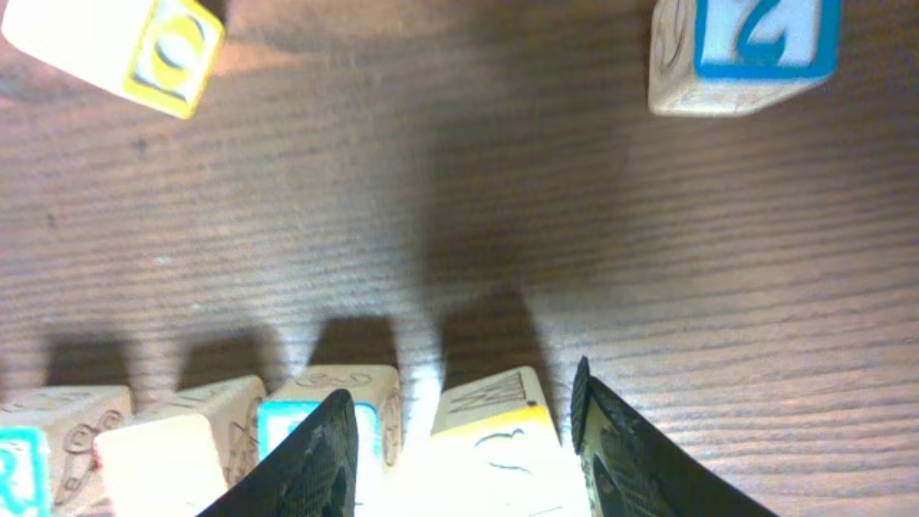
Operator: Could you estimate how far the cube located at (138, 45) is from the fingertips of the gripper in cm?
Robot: 11.5 cm
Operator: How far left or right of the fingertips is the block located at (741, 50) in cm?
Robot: 6.2 cm right
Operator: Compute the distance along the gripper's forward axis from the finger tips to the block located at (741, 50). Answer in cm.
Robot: 3.7 cm
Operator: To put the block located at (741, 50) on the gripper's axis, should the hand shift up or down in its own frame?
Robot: up
